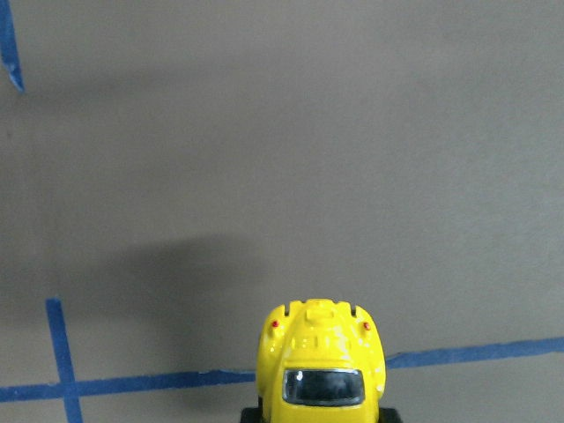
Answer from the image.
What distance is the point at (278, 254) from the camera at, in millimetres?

Around 267 millimetres

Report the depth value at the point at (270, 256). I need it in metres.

Around 0.268 metres

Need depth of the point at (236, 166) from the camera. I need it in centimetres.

Around 26.2 centimetres

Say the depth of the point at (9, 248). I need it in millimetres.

Around 270 millimetres

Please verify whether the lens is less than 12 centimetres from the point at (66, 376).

No

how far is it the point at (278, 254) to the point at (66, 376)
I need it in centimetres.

Around 16.9 centimetres

